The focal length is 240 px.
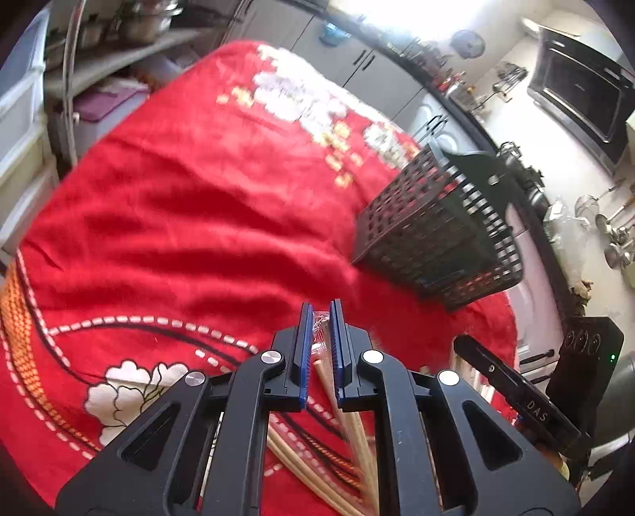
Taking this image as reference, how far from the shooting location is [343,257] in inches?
8.62

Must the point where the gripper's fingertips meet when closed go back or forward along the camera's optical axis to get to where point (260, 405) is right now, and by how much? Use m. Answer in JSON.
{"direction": "back", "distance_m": 0.075}

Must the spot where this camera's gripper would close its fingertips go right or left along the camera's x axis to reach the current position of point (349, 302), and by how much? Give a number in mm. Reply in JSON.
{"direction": "right", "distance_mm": 27}

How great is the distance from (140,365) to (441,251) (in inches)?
9.61

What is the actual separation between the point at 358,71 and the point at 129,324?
161.1 cm

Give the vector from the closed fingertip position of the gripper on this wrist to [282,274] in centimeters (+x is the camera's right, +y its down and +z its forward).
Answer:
(-2.5, -1.9, 4.7)

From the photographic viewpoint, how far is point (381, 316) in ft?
0.69

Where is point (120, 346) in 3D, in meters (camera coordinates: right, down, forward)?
(-0.112, 0.053, 0.098)

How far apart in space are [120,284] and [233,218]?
0.10 metres

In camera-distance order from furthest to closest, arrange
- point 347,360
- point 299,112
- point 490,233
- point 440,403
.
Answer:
1. point 299,112
2. point 490,233
3. point 347,360
4. point 440,403

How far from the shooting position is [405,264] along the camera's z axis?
0.23 meters

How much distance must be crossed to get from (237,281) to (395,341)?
0.484ft

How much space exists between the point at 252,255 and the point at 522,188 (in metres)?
1.02

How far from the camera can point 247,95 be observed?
0.27 m

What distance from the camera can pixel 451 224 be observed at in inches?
6.85

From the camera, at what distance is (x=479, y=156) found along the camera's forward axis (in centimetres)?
18.6

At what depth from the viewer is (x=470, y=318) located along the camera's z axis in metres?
0.29

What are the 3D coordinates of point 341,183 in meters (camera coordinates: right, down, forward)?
(0.029, -0.082, 0.279)

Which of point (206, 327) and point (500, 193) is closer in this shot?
point (206, 327)

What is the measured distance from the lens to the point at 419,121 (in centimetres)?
117.2

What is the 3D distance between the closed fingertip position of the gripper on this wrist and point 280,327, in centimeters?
4.3

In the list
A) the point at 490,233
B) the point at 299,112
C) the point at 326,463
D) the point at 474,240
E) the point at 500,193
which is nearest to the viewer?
the point at 326,463

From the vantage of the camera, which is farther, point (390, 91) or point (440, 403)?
point (390, 91)

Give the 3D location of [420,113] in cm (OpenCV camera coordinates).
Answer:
(61.0, -82.6, 118.2)

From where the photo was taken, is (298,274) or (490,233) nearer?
(298,274)

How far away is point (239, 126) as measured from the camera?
0.23m

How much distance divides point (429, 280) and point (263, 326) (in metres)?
0.18
